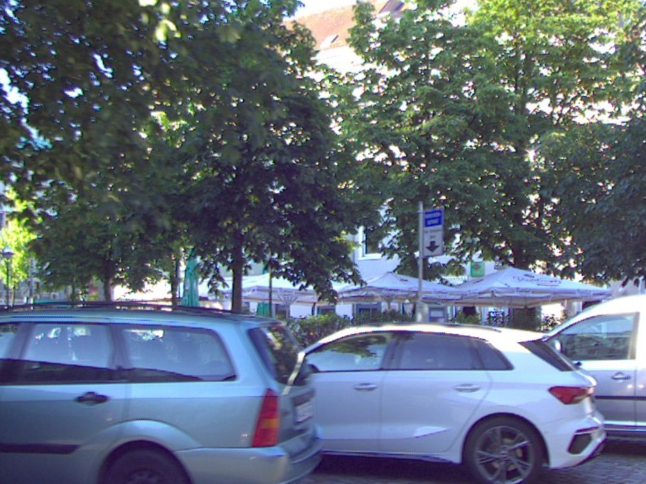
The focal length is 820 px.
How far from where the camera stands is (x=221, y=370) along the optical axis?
510cm

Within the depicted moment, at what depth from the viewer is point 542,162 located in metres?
17.9

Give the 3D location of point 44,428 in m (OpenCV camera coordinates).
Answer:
(-1.86, 1.19, 5.26)

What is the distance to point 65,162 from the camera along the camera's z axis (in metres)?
9.06

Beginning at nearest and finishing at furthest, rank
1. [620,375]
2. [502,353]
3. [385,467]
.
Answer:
[502,353], [385,467], [620,375]

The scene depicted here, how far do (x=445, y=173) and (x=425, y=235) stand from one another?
9039 millimetres

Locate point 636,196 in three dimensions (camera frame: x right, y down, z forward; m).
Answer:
(5.56, -0.74, 15.05)

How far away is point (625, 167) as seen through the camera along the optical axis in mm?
16531

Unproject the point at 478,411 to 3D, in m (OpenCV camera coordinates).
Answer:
(1.39, 1.46, 7.31)

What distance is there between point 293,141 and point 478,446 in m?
9.77

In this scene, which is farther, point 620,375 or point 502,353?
point 620,375

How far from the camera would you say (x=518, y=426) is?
22.8 feet

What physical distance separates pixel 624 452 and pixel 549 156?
383 inches

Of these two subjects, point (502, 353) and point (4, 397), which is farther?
point (502, 353)

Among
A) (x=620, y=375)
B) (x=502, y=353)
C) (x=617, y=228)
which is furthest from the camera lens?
(x=617, y=228)

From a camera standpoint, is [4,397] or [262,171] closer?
[4,397]

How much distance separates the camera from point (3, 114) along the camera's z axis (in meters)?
12.1

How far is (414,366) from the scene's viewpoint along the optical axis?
24.1 ft

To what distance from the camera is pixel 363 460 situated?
7995 mm

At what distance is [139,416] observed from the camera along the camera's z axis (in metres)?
5.22

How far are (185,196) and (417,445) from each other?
11.4 m

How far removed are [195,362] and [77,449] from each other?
97 cm

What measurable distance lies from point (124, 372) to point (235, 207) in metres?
11.0
